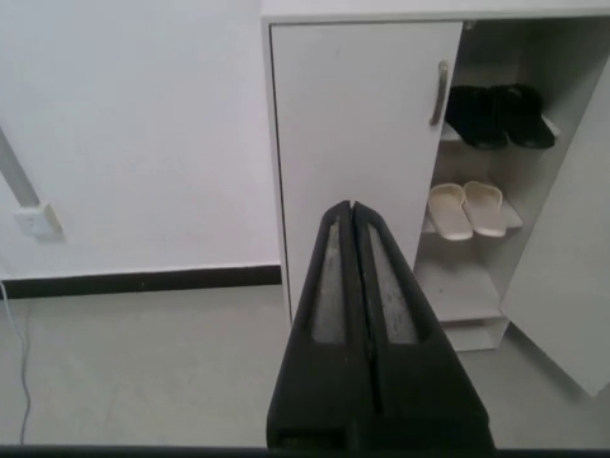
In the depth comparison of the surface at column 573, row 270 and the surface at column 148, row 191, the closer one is the surface at column 573, row 270.
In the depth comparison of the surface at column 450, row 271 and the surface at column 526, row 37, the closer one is the surface at column 526, row 37.
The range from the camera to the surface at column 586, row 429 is 0.993 m.
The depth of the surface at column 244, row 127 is 0.998 m.
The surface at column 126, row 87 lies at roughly 0.922 m from the camera.
